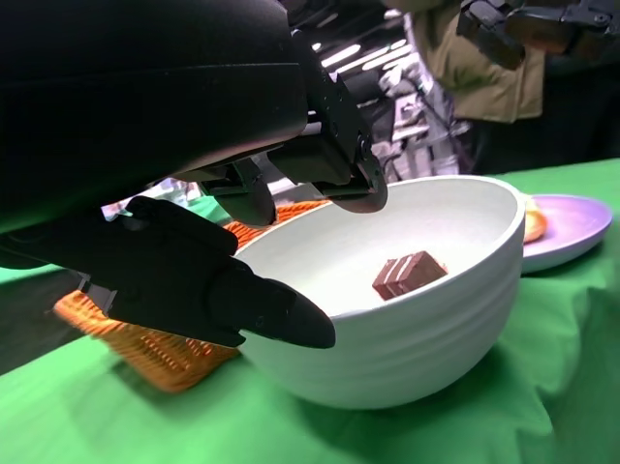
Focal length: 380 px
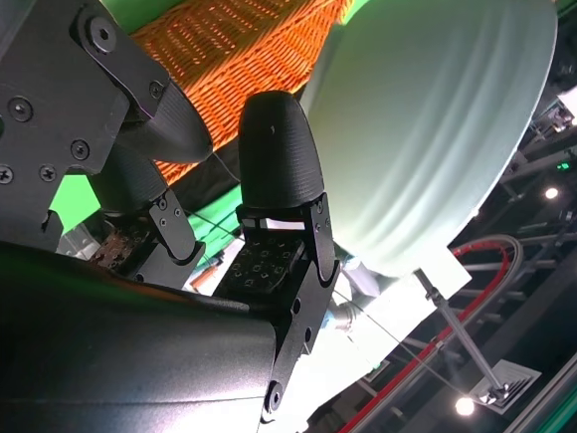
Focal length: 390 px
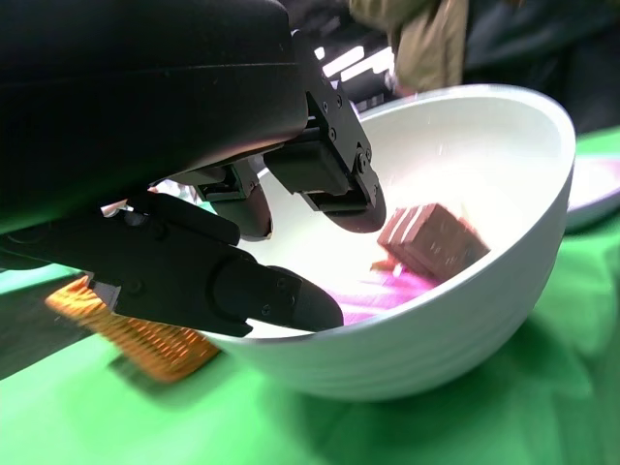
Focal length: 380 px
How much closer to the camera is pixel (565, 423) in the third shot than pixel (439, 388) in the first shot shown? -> 51 millimetres
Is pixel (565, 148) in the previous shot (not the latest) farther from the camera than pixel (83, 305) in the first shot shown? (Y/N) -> Y
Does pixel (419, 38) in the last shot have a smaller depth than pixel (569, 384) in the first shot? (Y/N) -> N
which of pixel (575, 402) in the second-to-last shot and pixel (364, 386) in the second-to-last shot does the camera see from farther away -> pixel (364, 386) in the second-to-last shot
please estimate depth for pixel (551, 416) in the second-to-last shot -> 2483 millimetres
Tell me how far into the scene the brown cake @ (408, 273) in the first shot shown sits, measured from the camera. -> 227 millimetres
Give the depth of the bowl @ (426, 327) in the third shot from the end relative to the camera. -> 168 millimetres
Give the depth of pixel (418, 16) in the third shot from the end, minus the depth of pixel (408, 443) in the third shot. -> 667 millimetres
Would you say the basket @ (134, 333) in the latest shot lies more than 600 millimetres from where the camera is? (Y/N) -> N
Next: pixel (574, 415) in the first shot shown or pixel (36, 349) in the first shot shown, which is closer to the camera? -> pixel (574, 415) in the first shot shown
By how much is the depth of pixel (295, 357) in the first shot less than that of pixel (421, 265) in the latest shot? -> 30 millimetres
